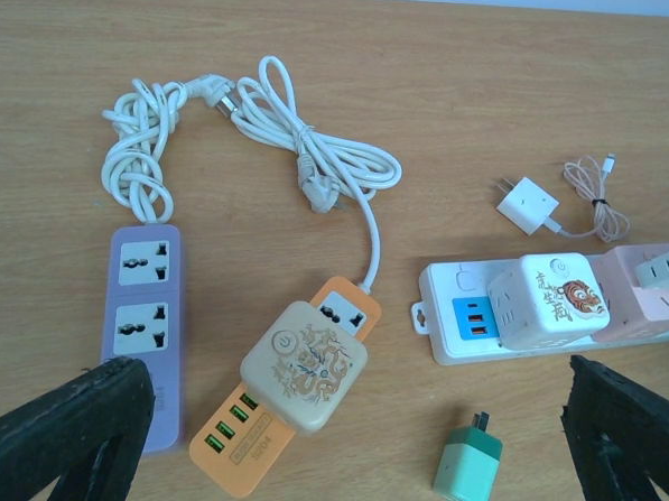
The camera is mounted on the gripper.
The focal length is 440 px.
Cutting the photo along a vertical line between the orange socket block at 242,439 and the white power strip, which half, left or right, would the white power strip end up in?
Right
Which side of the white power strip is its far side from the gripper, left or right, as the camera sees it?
Right
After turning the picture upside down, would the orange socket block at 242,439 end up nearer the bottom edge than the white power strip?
No
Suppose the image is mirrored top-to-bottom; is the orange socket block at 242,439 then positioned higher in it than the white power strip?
Yes
